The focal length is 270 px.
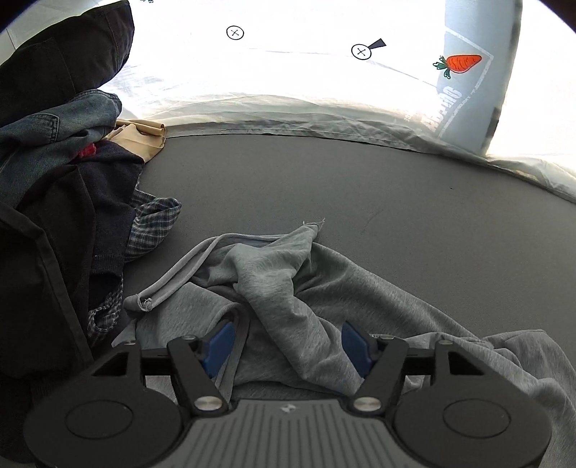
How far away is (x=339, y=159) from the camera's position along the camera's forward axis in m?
0.371

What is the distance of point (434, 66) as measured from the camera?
258 millimetres

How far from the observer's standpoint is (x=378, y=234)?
0.291 m

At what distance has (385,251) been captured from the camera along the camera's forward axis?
10.90 inches

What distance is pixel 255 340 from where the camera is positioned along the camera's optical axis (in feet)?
0.710

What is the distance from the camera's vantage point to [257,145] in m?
0.413

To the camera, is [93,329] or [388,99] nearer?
[93,329]

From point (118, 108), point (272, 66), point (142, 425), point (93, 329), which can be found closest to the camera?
point (142, 425)

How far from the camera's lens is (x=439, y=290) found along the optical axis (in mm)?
244

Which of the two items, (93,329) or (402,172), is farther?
(402,172)

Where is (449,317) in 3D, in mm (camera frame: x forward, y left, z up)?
(227, -159, -51)

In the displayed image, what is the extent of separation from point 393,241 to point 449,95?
10.04 inches

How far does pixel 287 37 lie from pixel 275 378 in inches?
17.12

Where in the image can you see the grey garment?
(288,288)

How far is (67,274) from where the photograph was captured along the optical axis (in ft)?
0.740

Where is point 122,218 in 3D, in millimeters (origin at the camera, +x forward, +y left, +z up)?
(299, 213, 60)

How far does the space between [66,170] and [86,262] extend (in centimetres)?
11.7

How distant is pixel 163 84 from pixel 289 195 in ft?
1.221
